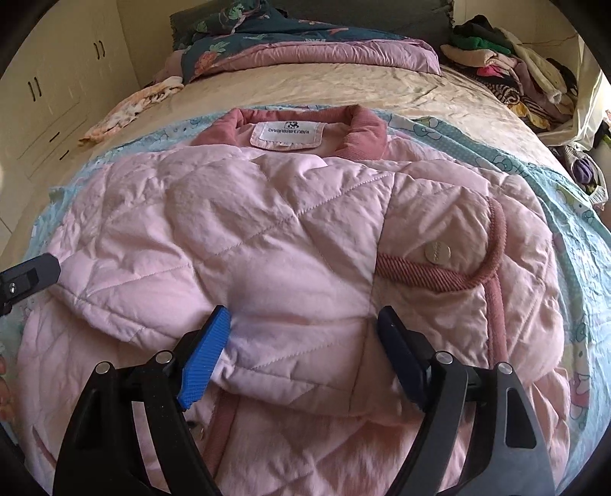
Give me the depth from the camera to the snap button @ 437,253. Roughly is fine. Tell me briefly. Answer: 4 inches, roughly.
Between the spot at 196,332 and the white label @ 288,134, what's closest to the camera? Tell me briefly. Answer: The spot at 196,332 sits closer.
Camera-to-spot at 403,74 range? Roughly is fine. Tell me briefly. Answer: Around 23 inches.
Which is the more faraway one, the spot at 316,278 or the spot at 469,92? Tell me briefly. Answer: I'd go with the spot at 469,92.
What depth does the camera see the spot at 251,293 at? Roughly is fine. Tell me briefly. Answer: 4 inches from the camera.
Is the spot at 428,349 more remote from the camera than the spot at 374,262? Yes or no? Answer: No
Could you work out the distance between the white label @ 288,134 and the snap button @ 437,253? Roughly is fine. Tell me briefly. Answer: Roughly 9 inches.
